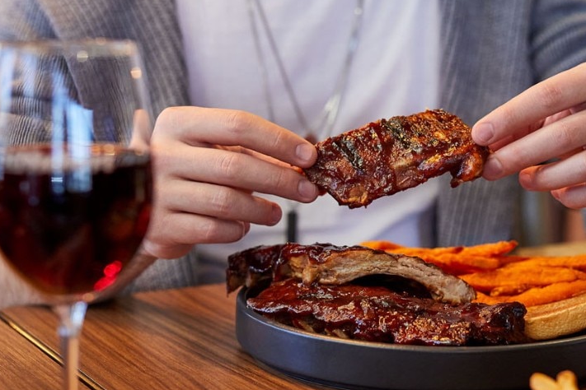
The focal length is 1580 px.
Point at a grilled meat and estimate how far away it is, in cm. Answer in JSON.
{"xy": [388, 316], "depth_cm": 99.4}
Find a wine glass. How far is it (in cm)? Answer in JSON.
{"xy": [64, 169], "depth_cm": 80.4}
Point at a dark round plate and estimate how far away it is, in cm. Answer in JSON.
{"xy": [438, 358], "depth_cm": 96.0}
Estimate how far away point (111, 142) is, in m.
0.818
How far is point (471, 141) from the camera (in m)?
1.100
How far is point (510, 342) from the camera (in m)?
0.980
